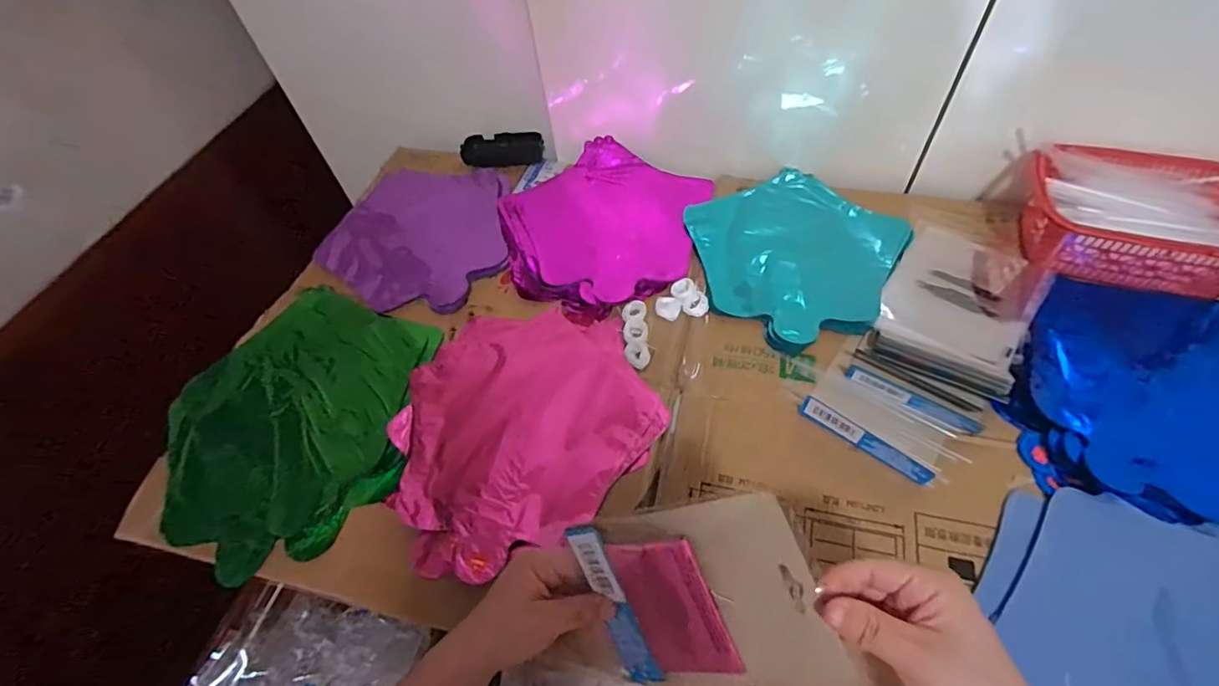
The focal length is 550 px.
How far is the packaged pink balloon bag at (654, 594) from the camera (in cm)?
34.0
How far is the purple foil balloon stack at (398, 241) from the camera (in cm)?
66.0
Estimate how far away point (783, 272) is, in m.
0.591
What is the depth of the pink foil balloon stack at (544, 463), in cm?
51.0
